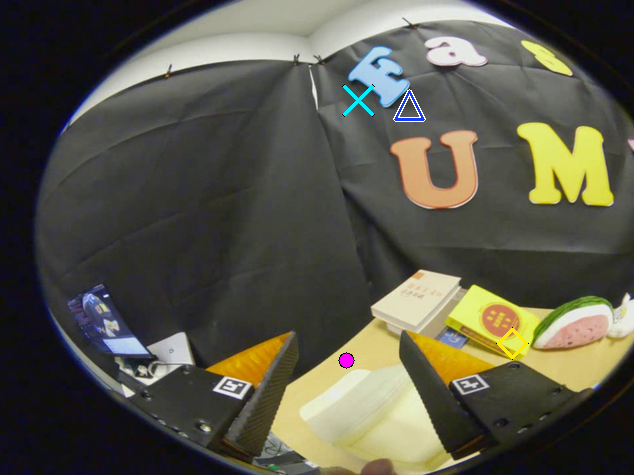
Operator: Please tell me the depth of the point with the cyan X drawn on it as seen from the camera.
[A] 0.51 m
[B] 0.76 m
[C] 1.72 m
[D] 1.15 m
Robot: B
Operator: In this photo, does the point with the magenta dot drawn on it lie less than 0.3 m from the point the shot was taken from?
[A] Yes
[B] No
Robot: B
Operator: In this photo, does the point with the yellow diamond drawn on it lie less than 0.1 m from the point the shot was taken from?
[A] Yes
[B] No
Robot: B
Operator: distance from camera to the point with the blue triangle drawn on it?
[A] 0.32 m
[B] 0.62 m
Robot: B
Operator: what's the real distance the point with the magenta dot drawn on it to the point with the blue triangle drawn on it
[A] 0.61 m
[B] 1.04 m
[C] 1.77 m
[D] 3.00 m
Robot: B
